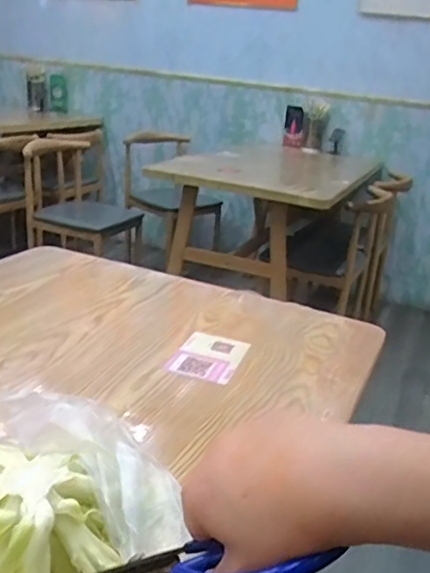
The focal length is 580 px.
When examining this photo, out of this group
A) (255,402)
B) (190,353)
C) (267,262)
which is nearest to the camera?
(255,402)

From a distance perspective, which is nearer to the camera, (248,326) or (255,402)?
(255,402)

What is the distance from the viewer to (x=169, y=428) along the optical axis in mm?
652

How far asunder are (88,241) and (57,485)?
226.4 cm

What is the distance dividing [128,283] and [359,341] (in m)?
0.428

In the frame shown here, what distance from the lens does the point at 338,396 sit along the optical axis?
0.734 m

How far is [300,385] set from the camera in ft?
2.470

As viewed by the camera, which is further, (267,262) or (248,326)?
(267,262)

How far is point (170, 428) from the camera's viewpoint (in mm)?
650

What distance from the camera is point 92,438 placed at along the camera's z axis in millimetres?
423

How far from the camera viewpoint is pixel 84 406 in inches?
18.38

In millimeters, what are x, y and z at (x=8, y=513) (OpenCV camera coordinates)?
(-129, 142, 362)

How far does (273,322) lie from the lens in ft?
3.010

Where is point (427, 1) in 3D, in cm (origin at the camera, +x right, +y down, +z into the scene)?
(92.5, -123.6, 252.5)

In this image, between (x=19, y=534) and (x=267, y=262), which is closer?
(x=19, y=534)

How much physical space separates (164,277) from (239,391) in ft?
1.239

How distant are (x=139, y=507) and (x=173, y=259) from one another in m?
1.942

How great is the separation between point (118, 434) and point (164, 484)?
0.068 m

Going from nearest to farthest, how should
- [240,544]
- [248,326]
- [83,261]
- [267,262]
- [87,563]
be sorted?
1. [240,544]
2. [87,563]
3. [248,326]
4. [83,261]
5. [267,262]

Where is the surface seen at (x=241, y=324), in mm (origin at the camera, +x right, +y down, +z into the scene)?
(42, 61, 902)

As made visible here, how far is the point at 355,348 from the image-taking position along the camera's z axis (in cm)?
85.2

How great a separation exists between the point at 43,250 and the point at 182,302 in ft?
1.130

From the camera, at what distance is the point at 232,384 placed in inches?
29.27
